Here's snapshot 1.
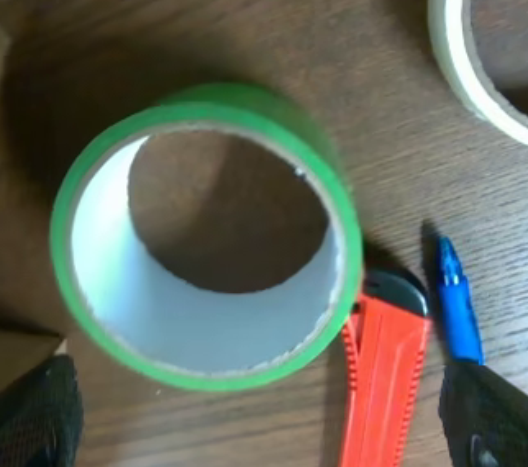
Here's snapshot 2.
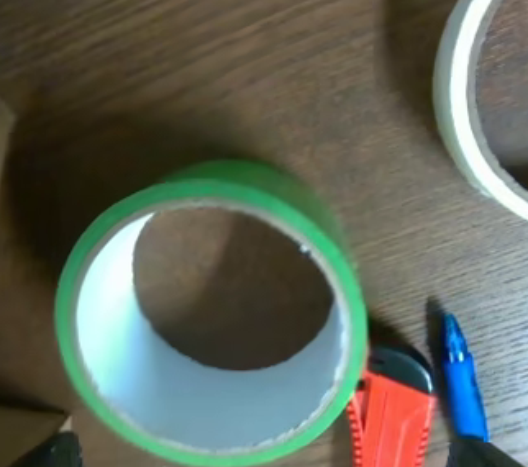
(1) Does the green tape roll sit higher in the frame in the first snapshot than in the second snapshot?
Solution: Yes.
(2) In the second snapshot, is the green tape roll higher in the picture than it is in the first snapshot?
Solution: No.
